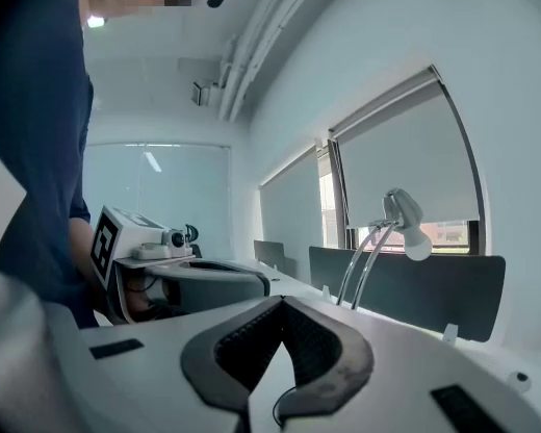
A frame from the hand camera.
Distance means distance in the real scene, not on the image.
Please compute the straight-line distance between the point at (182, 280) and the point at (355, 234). 106.4 cm
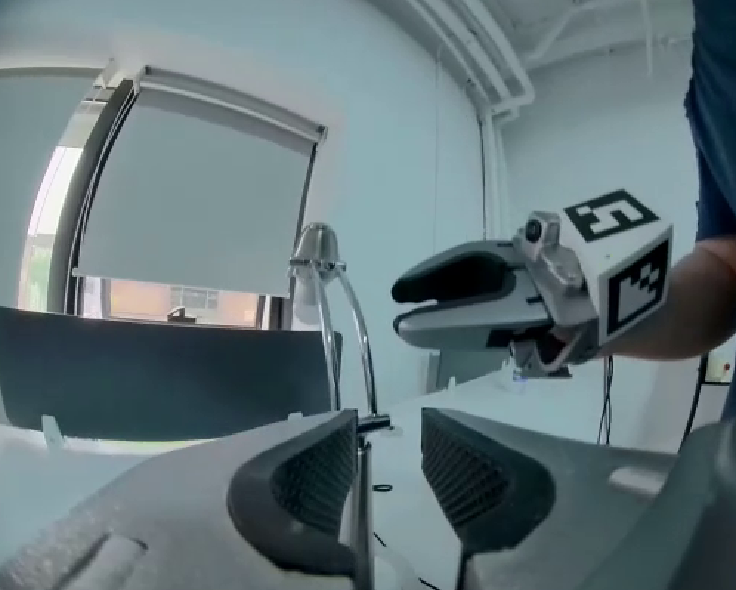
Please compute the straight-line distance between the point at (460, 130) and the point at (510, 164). 54.5 cm
